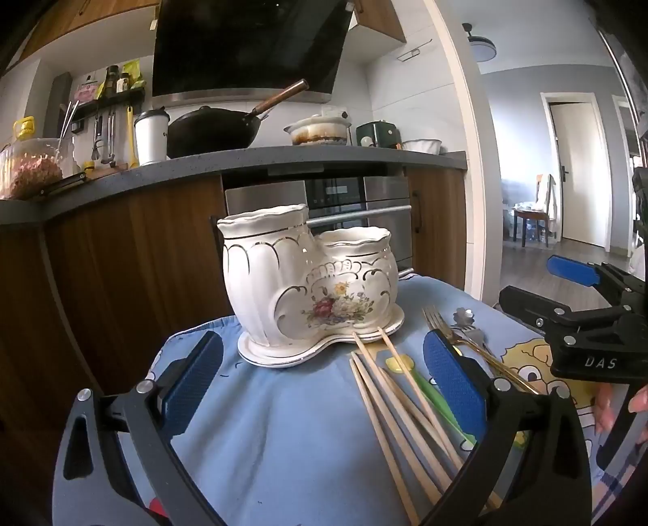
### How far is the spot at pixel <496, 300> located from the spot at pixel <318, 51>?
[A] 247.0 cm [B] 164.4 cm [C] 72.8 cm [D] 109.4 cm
B

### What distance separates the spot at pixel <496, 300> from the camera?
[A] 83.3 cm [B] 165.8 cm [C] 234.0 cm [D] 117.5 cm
D

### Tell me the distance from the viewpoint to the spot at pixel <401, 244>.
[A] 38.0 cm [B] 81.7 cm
B

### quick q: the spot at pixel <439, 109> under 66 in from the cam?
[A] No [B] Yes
B

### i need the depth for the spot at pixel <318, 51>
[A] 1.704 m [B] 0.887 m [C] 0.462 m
B

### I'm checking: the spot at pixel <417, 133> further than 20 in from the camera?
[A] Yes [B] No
A

